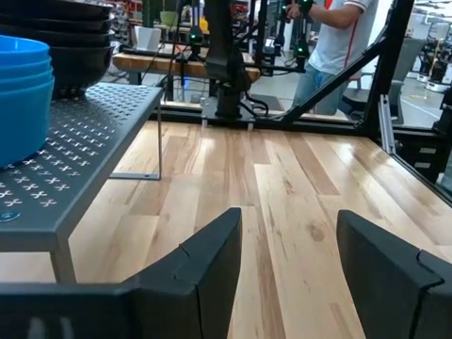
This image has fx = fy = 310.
1. fingertips—the blue bowl at (7, 116) distance?
17.0 cm.
